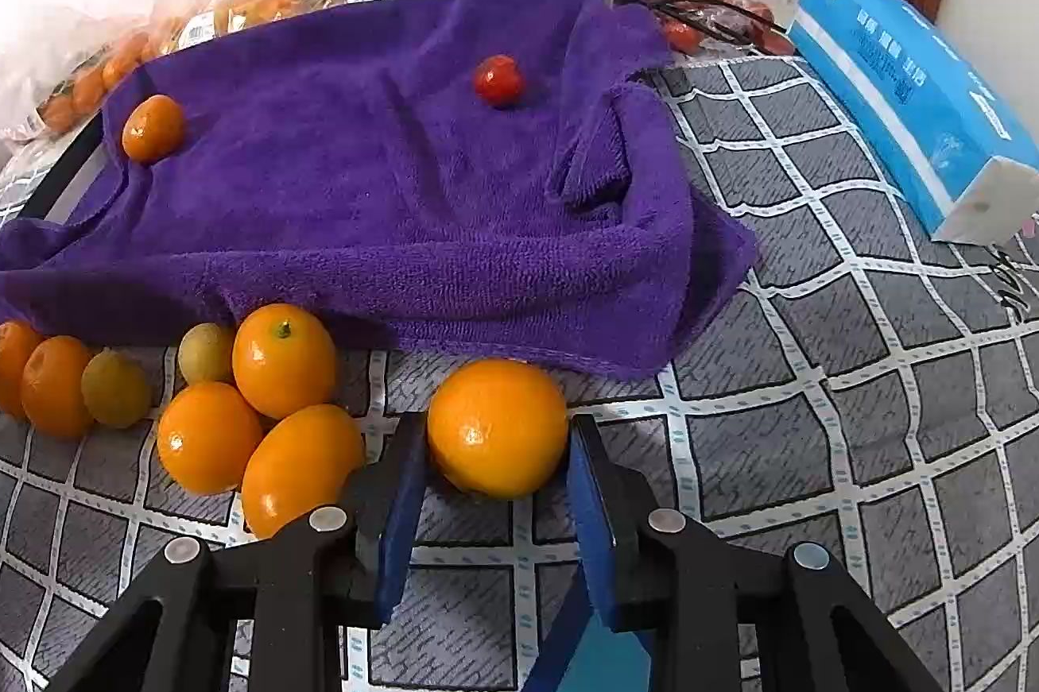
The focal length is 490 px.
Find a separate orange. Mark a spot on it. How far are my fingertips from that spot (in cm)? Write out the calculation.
Where the fingertips would meet: pixel (500, 437), depth: about 12.9 cm
Separate orange: pixel (498, 425), depth: about 10.3 cm
Forward = object depth - fingertip depth = 10.3 - 12.9 = -2.6 cm
Right of the fingertips: about -0.1 cm
Down from the fingertips: about -1.0 cm
Total distance = sqrt(forward^2 + right^2 + down^2) = sqrt((-2.6)^2 + (-0.1)^2 + (-1.0)^2) = 2.8 cm
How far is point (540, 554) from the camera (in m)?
0.108
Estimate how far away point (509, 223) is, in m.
0.167
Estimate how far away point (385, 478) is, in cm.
8.8
